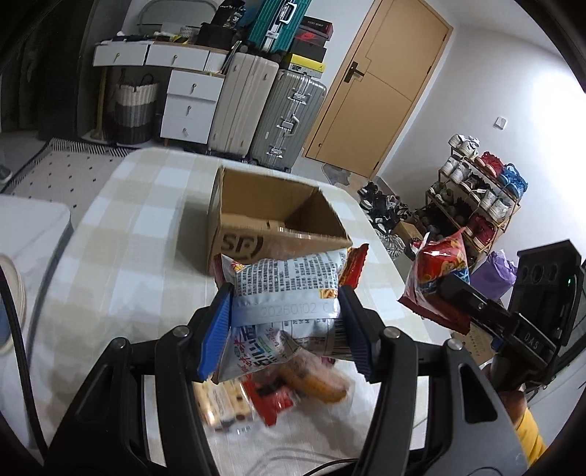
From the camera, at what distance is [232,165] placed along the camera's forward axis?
0.686m

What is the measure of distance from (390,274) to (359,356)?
570 mm

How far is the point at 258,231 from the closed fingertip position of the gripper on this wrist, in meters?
0.207

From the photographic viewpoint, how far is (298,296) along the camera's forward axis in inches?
4.19

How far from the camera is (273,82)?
1.474 m

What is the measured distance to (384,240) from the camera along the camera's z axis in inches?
66.74

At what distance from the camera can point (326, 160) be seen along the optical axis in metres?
2.751

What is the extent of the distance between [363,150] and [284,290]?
9.937 feet

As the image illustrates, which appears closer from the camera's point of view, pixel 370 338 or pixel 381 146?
pixel 370 338

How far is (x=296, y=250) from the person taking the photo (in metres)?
0.378

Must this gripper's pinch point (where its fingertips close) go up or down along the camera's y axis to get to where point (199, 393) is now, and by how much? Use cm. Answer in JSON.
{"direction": "down", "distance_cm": 17.3}

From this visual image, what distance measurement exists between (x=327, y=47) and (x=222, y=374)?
8.508 feet

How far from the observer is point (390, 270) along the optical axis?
23.25 inches

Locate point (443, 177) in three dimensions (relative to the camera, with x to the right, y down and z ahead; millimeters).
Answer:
(1541, -524, 1801)

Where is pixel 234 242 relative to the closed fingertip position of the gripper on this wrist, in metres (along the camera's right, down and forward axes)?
(-0.081, -0.016, 0.205)

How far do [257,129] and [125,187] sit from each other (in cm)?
150.6

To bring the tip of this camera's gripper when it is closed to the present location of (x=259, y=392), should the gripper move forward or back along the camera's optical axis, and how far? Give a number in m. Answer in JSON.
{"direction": "forward", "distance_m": 0.114}

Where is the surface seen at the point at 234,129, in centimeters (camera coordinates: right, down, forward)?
(-43.6, -82.2, 166.4)

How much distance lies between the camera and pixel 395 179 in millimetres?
2788

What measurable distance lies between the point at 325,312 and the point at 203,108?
182.0cm

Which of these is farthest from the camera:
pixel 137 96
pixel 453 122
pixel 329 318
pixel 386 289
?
pixel 453 122

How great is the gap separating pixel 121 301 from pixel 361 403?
16.50 inches

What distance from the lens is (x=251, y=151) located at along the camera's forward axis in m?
1.857

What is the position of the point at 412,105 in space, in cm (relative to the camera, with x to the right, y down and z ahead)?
(167.6, -168.5, 234.1)

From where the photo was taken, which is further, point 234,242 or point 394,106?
point 394,106

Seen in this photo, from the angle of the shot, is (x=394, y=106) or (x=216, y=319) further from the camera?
(x=394, y=106)

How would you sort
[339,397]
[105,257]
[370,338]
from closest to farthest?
[370,338], [339,397], [105,257]
